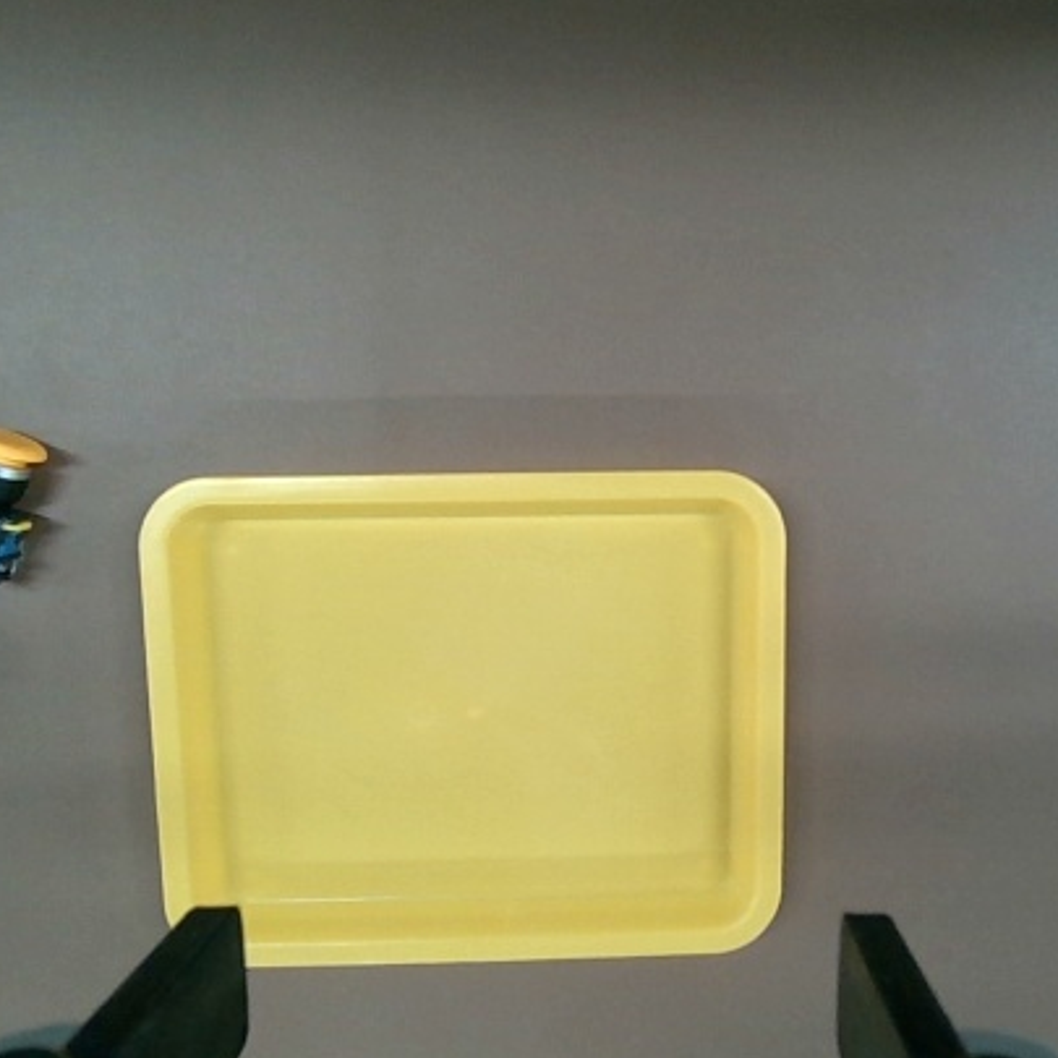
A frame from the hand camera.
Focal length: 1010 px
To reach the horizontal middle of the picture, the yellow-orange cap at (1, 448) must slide right.
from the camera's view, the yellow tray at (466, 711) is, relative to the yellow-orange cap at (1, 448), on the right.
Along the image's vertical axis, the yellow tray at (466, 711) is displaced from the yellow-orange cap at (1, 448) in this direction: down.
